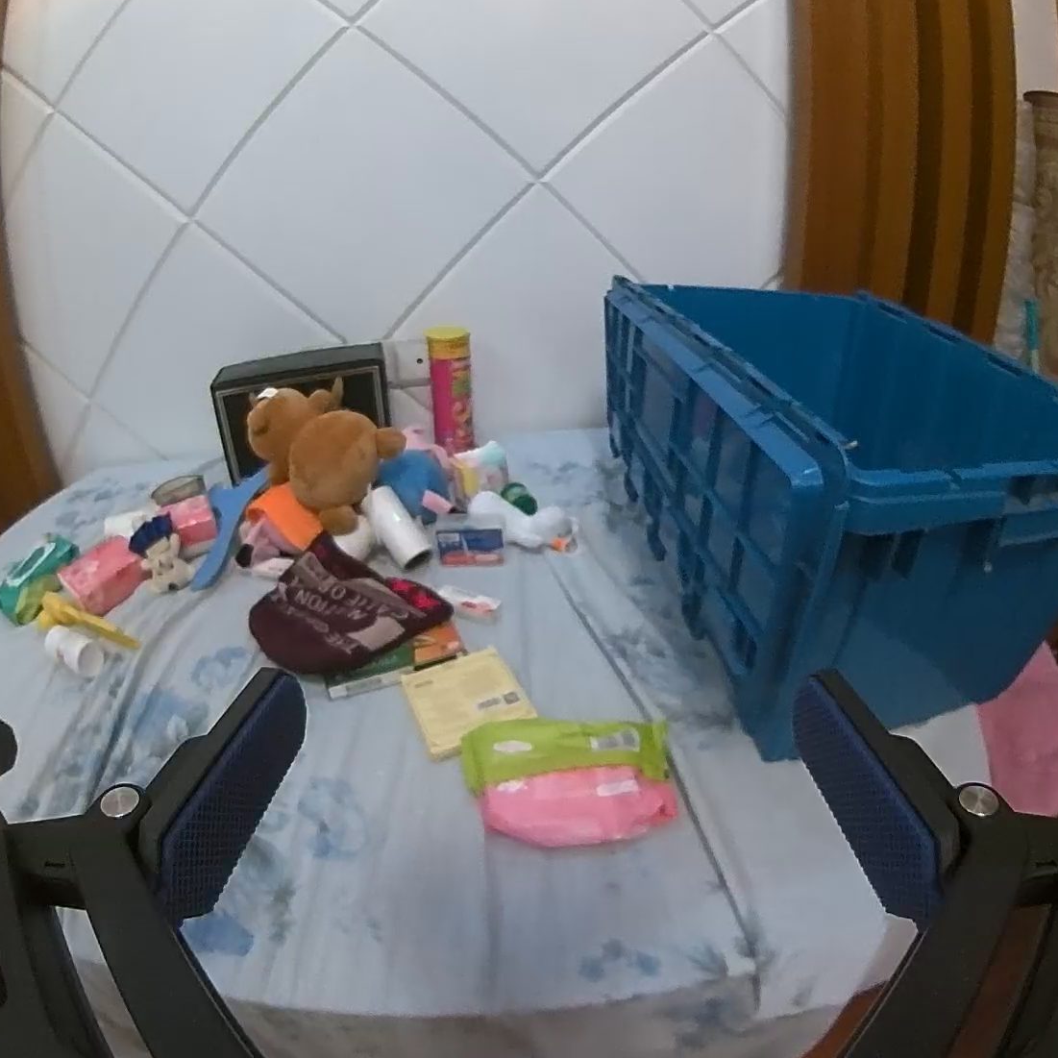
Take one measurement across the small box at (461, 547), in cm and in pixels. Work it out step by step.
Actual size ~ 7.9 cm
Opposite edges: (436, 547), (503, 547)
Size in the image = 503 - 436 = 67 px
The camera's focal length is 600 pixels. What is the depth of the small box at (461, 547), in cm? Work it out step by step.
Depth = focal length * actual size / size in the image = 600 * 7.9 / 67 = 70.7 cm
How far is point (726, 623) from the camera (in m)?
0.414
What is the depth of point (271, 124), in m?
0.748
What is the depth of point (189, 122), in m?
0.711
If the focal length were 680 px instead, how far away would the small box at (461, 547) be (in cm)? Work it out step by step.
Depth = focal length * actual size / size in the image = 680 * 7.9 / 67 = 80.2 cm
